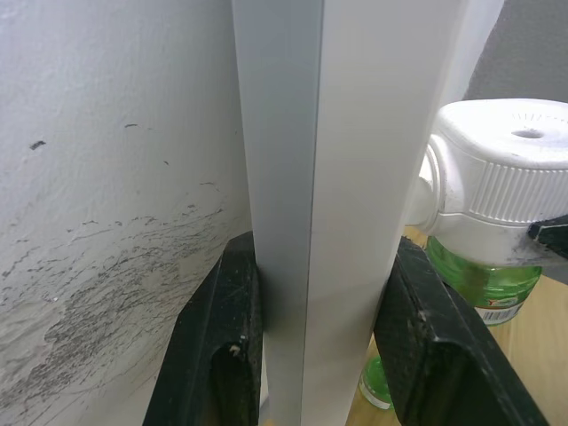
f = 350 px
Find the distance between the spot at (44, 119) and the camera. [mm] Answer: 65
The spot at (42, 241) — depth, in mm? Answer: 76
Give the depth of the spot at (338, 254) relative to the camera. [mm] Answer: 63
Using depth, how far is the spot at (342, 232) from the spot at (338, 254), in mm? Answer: 5
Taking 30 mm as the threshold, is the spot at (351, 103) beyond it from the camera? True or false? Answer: True
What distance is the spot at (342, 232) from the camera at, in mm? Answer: 60
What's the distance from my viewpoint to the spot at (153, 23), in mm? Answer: 71
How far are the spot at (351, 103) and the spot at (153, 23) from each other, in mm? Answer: 48
